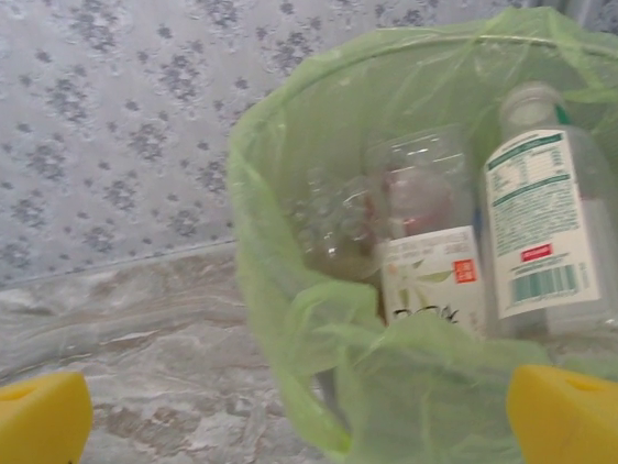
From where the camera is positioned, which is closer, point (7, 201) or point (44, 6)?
point (44, 6)

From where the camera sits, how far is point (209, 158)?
0.50 meters

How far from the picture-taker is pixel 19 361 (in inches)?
19.07

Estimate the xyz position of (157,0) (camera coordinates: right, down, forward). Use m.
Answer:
(-0.134, -0.206, 0.371)

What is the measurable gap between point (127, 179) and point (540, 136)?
431 millimetres

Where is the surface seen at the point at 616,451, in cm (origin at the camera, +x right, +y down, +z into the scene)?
(4.6, 3.3, 6.6)

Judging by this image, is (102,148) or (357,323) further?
(102,148)

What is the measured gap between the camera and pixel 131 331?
0.50m

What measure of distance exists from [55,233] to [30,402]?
0.54 m

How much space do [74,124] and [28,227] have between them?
0.568 feet

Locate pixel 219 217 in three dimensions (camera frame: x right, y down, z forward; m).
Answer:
(-0.119, -0.020, 0.565)

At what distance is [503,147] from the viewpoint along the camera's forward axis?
249 mm

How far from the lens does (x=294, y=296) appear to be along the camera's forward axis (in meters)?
0.17

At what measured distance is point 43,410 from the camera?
7.7 centimetres

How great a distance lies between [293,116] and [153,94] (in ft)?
0.74

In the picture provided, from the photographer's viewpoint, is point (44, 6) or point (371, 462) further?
point (44, 6)

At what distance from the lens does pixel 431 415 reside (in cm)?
13.9

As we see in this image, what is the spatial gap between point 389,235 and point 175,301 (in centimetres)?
33.6

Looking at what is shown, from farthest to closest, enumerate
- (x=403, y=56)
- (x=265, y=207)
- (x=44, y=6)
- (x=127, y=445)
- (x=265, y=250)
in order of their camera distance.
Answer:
(x=127, y=445), (x=44, y=6), (x=403, y=56), (x=265, y=207), (x=265, y=250)

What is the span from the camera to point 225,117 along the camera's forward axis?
1.520 ft

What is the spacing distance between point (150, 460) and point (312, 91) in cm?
36.1

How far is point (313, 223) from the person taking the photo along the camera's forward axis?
0.24 m

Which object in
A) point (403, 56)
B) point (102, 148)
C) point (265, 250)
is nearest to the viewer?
point (265, 250)
